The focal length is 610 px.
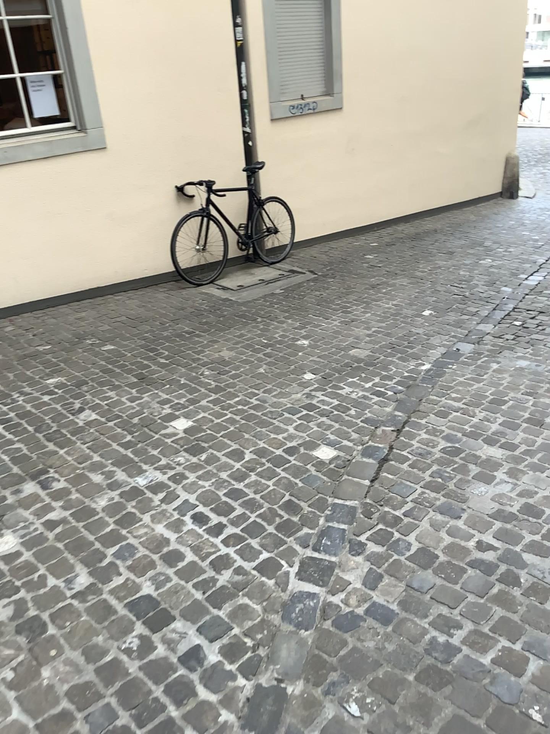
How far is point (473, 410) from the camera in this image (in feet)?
10.6

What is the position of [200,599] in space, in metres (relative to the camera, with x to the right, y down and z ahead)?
(-0.25, 0.81, 2.06)

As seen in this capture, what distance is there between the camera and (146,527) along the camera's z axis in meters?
2.41

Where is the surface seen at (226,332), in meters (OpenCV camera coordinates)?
(-0.35, -0.19, 4.48)

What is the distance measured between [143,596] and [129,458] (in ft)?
3.00

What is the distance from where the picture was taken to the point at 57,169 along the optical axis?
16.1 ft

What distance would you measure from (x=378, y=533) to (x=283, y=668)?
2.27 ft

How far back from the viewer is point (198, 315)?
4844mm

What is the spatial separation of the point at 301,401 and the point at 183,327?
154 centimetres

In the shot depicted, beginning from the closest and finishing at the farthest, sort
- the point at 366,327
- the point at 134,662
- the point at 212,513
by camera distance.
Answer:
the point at 134,662 < the point at 212,513 < the point at 366,327

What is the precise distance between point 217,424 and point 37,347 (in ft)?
5.79

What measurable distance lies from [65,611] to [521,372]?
2.83 meters

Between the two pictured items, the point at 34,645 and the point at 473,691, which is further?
the point at 34,645

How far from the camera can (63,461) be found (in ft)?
9.42

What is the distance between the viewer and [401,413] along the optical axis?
10.7 feet

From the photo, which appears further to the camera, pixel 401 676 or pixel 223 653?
pixel 223 653

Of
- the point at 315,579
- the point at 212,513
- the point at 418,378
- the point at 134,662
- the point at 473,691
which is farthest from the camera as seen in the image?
the point at 418,378

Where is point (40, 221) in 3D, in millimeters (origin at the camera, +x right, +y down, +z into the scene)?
(-1878, -1110, 4906)

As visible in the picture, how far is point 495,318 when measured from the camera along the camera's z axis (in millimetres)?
4602

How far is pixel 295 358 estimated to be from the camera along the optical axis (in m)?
3.99

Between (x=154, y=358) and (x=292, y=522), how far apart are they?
193cm

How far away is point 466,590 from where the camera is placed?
2.01 metres

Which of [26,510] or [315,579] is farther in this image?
[26,510]
